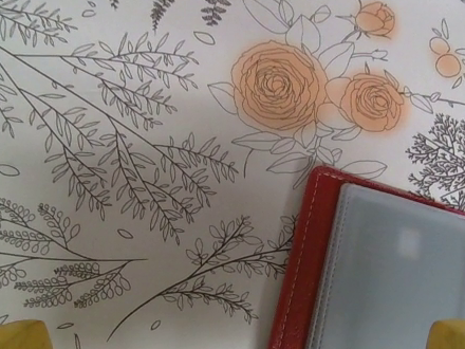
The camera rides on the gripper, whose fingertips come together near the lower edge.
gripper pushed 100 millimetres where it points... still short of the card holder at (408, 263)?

nope

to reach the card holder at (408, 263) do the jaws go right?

yep

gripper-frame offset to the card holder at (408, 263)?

63 millimetres to the right, then 28 millimetres down, then 65 millimetres forward

